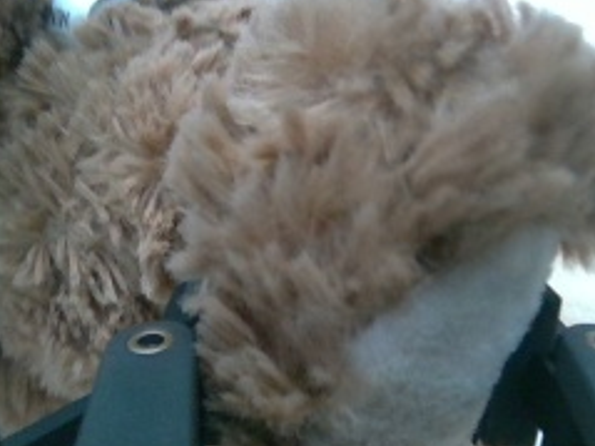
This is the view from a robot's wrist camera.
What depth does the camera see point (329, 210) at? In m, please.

0.069 m

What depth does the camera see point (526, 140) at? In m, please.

0.065 m

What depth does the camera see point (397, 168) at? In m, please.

0.067 m

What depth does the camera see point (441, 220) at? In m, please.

0.065 m

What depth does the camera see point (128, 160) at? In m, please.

0.092 m

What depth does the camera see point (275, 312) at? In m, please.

0.071 m

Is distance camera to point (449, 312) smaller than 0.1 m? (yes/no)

Yes

